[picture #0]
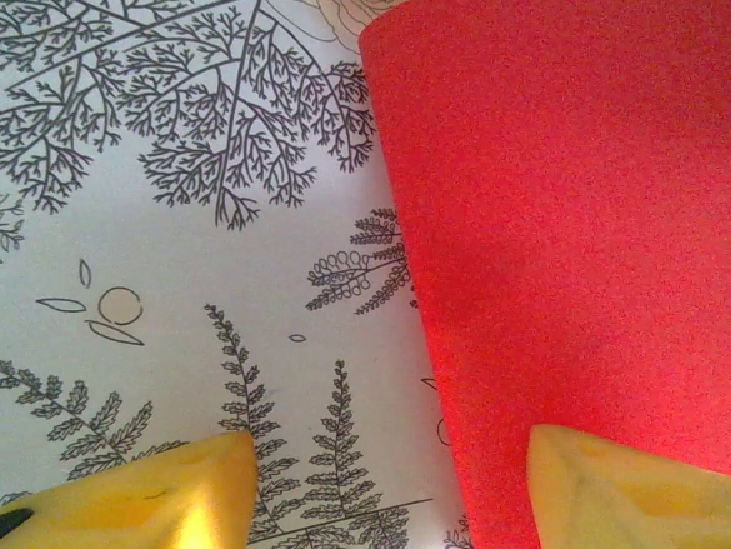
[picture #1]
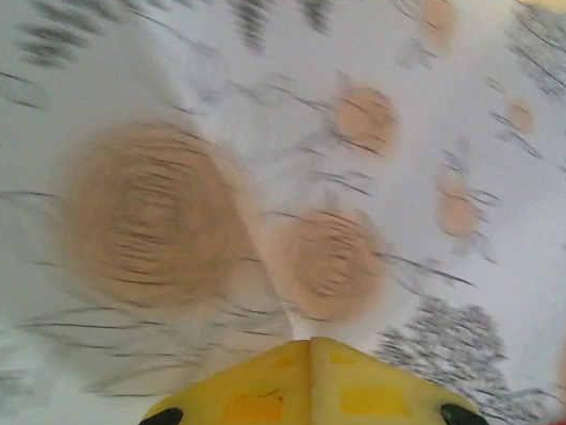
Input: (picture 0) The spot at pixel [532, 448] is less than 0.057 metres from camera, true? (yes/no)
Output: No
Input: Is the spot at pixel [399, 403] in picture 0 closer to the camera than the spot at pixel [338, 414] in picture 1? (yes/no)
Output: No
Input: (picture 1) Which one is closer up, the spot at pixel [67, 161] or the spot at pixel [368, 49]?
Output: The spot at pixel [67, 161]
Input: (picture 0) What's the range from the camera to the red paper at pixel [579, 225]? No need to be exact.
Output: 0.09 metres
